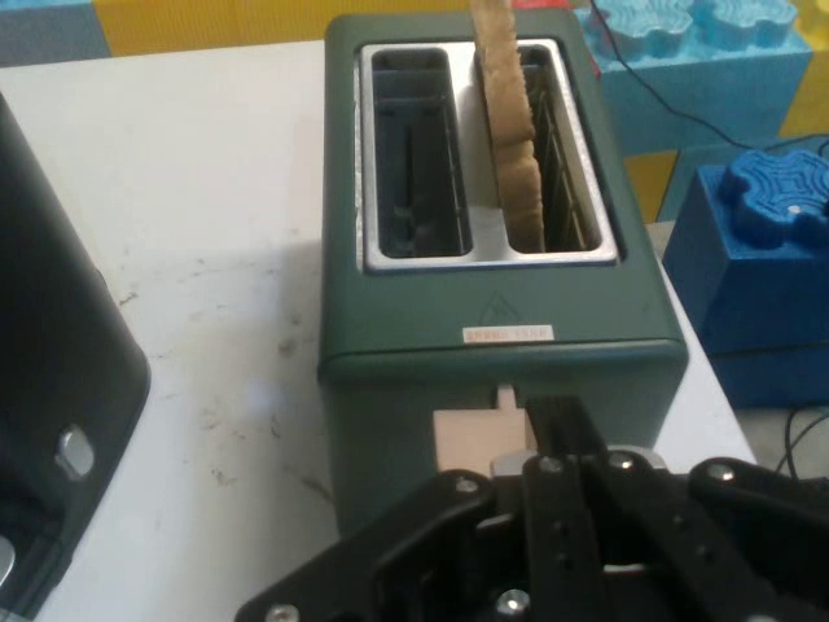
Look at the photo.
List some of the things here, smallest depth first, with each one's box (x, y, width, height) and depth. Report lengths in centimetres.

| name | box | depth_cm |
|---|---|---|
| green toaster | [319, 9, 369, 524] | 27.0 |
| bread slice | [471, 0, 73, 253] | 28.4 |
| blue plastic block | [663, 150, 166, 205] | 82.6 |
| blue plastic block | [0, 0, 110, 67] | 88.3 |
| yellow plastic block | [93, 0, 149, 56] | 89.8 |
| blue plastic block | [710, 343, 119, 65] | 99.7 |
| blue plastic block | [576, 0, 236, 156] | 105.6 |
| blue plastic block | [657, 137, 169, 85] | 117.0 |
| yellow plastic block | [624, 150, 53, 74] | 118.0 |

